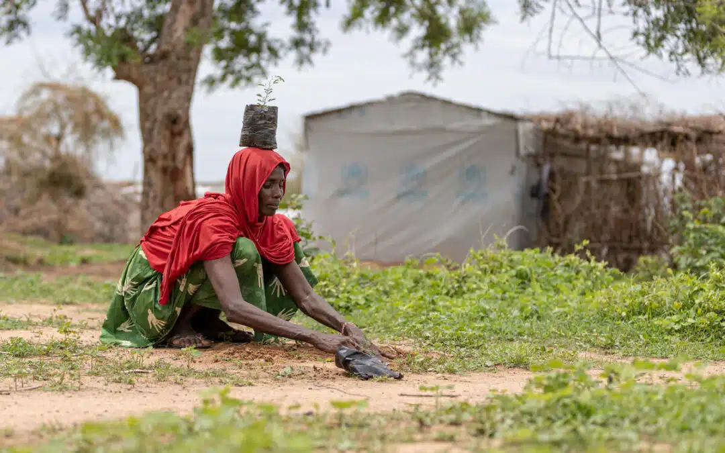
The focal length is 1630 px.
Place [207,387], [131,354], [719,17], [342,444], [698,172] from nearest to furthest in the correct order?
[342,444] → [207,387] → [131,354] → [719,17] → [698,172]

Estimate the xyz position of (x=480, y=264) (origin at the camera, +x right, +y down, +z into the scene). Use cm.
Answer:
(111, 35, 1528)

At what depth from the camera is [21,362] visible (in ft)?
26.6

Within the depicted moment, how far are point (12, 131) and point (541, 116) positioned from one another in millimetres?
17222

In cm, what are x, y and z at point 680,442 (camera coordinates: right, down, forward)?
(92, 63, 474)

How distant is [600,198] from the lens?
22828 millimetres

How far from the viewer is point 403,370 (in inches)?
319

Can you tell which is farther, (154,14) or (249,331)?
(154,14)

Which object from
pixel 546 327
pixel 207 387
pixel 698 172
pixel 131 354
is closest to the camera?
pixel 207 387

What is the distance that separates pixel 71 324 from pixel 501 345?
384cm

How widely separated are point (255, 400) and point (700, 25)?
9553mm

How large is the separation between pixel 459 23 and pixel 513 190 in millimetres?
4902

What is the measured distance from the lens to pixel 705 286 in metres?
11.0

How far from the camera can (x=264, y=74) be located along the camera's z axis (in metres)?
28.0

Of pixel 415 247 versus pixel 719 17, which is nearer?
pixel 719 17

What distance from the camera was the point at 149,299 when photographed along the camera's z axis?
9266mm

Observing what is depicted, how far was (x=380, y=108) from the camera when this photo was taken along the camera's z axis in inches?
1040

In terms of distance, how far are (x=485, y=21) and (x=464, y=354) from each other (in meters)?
19.3

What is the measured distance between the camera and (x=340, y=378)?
7.64m

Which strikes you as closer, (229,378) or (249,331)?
(229,378)

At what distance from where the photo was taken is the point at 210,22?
74.4ft

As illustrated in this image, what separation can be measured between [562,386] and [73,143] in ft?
108

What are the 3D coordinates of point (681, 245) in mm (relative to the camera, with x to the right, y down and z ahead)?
(3703, 218, 18969)
